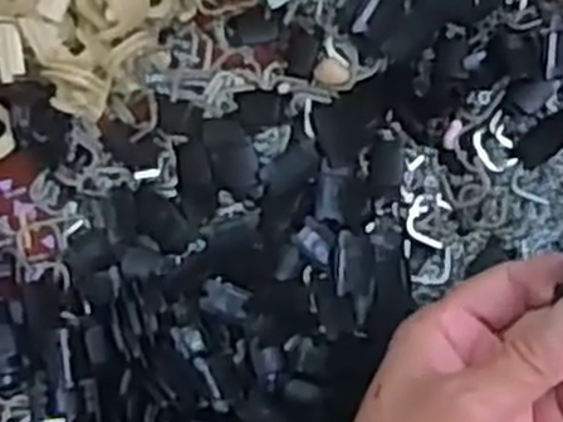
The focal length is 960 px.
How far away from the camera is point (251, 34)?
39.1 cm

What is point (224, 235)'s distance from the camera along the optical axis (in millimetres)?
387

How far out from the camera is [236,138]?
15.06 inches

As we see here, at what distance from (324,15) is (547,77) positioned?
0.089m

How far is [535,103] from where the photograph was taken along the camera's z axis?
35.9cm

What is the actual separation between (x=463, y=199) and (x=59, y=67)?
161 mm

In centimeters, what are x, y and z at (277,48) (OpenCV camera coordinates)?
(-0.1, -6.4, 38.7)

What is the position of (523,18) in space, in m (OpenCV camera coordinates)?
(0.092, -0.073, 0.365)

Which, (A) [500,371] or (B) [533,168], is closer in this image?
(A) [500,371]

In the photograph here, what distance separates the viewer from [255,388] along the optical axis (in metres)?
0.375

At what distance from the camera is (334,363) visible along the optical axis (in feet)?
1.210

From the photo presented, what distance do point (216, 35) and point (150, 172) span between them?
0.061 meters

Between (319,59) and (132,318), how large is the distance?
123 millimetres

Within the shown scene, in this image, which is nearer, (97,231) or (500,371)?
(500,371)

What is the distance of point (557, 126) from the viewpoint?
359 mm

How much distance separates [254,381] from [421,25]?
0.497 ft

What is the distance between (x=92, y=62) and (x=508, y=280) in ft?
0.595

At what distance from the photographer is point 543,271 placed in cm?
31.6

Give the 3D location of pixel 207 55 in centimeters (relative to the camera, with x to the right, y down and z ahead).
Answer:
(-2.8, -6.1, 39.6)

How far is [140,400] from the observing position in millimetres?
380
